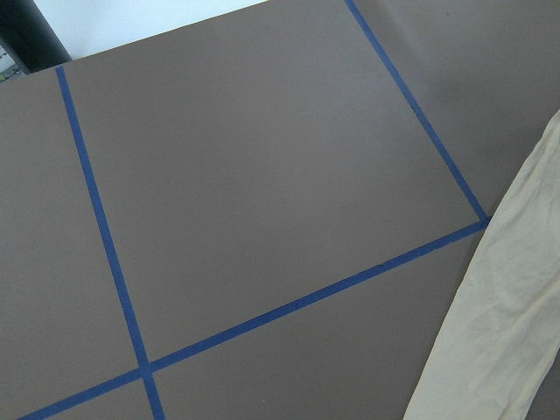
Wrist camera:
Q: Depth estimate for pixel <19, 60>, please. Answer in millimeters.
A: 577
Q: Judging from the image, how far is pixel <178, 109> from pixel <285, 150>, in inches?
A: 5.7
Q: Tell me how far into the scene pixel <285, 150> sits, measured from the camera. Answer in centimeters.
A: 49.1
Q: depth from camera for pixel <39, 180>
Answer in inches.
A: 18.5
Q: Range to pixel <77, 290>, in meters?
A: 0.430
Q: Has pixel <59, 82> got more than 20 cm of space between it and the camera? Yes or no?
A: yes
